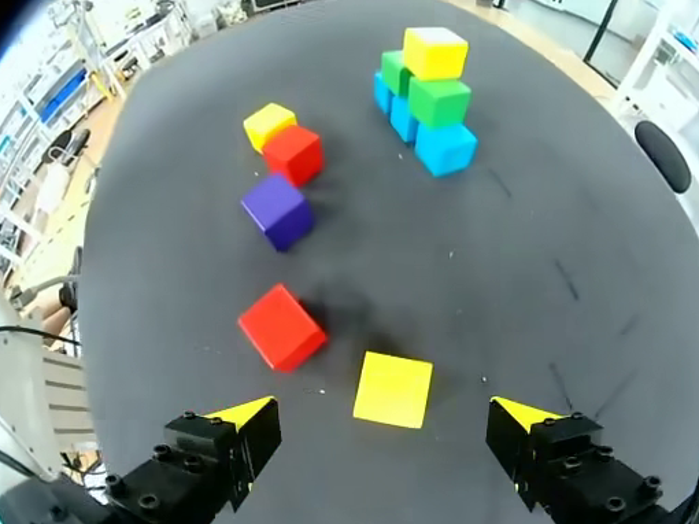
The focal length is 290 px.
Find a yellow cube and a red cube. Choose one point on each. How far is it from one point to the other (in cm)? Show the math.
Yellow cube: pixel (392, 388), depth ≈ 12.0 cm
Red cube: pixel (277, 324), depth ≈ 12.6 cm
Gap across the image ≈ 5.9 cm
Depth gap = 12.6 − 12.0 = 0.6 cm
Straight-line distance = √(gap across the image² + depth gap²) = √(5.9² + 0.6²) = 5.9 cm
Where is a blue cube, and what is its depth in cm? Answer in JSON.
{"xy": [444, 148], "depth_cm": 16.7}
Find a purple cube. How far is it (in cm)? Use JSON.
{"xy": [277, 206], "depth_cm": 14.5}
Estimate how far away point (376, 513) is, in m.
0.128
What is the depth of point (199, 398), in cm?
13.9
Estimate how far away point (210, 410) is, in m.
0.138
